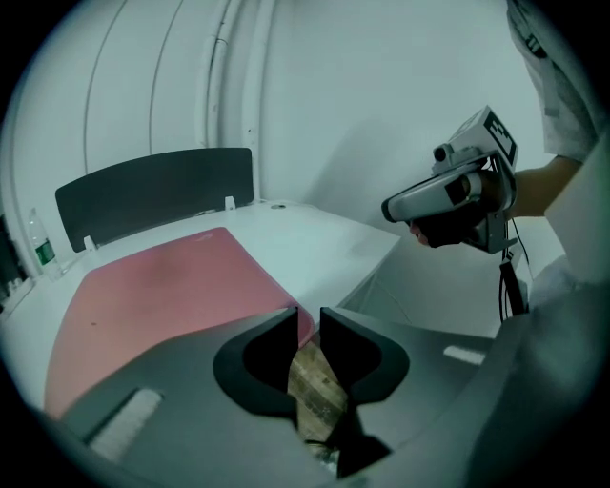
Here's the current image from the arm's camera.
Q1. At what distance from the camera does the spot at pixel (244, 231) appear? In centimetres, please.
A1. 38.6 centimetres, roughly.

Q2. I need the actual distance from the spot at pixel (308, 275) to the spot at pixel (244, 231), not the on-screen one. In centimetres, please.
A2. They're about 24.6 centimetres apart.

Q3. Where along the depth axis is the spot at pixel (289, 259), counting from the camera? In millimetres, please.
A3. The spot at pixel (289, 259) sits about 281 millimetres away.

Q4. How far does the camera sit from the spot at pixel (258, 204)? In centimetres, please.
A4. That's 64.8 centimetres.

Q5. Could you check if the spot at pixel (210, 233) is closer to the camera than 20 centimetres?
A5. Nope.

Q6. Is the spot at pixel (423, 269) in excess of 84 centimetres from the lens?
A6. Nope.

